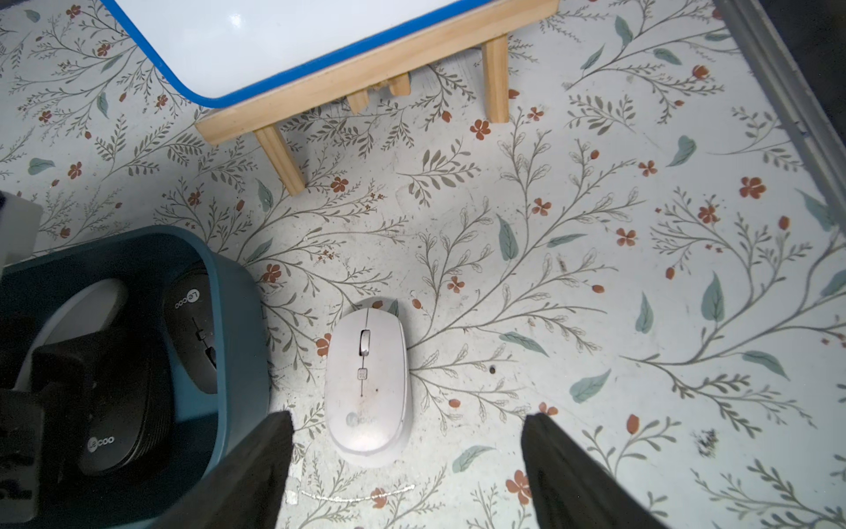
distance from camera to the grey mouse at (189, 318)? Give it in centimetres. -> It's 22 cm away.
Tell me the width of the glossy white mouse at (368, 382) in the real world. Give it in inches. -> Maybe 2 in.
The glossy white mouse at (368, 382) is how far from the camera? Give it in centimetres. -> I'd say 20 cm.
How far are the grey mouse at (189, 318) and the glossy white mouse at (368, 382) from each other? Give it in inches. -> It's about 5 in.
